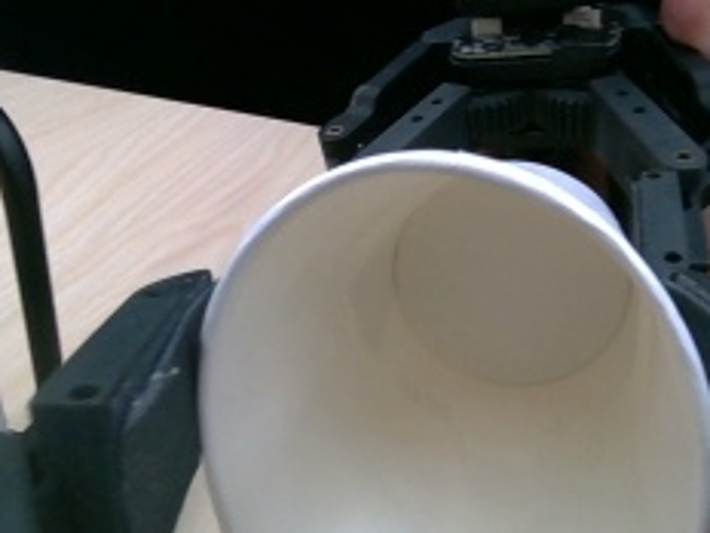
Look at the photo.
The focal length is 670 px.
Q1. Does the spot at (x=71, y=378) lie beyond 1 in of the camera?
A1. yes

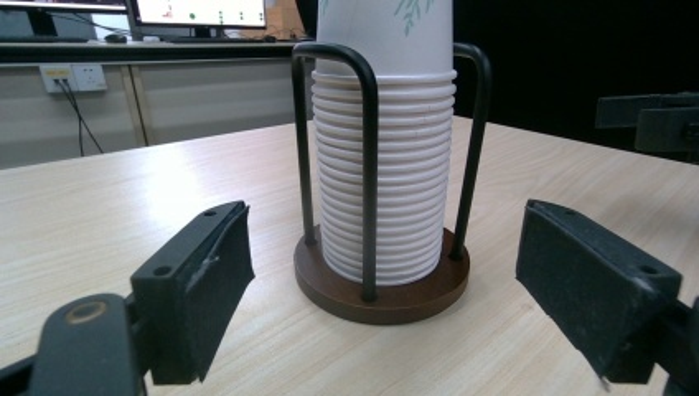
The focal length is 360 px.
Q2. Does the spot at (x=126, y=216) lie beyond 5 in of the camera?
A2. yes

